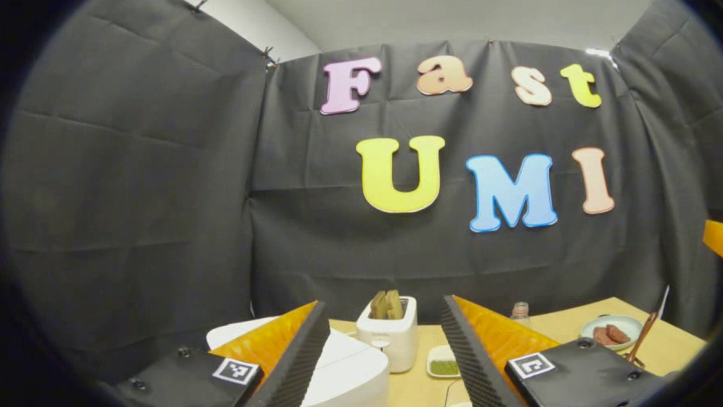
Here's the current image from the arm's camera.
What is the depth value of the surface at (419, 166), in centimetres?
94.0

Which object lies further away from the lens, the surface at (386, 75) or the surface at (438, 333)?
surface at (386, 75)

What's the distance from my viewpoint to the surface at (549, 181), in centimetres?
76.2

